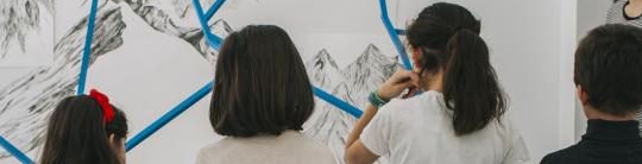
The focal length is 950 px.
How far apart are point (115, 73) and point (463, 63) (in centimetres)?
151

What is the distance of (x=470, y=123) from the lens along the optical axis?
209cm

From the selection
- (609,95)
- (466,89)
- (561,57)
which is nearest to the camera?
(609,95)

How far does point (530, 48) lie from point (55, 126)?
1662 mm

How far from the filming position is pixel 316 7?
3.20 metres

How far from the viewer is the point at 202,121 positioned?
3.22m

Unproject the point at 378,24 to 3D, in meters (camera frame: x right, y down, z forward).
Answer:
(0.19, -0.19, 3.21)

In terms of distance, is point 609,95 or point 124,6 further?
point 124,6

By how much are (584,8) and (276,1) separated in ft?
3.21

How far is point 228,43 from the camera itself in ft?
6.85

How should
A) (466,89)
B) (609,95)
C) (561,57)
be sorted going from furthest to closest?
(561,57) > (466,89) > (609,95)

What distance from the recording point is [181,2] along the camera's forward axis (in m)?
3.21

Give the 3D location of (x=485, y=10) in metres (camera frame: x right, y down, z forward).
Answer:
(0.54, -0.24, 3.21)

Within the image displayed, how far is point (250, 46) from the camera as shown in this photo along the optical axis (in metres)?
2.06

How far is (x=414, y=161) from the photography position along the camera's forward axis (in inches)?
82.7

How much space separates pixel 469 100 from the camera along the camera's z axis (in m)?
2.10

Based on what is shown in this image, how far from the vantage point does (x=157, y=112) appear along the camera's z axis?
127 inches

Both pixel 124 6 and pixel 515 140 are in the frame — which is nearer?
pixel 515 140

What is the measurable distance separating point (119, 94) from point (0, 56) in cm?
45

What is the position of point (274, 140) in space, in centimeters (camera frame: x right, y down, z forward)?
(-10, 13, 205)

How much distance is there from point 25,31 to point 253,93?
4.95ft

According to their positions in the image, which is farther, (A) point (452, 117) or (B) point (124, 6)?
(B) point (124, 6)

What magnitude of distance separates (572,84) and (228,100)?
1.45 m
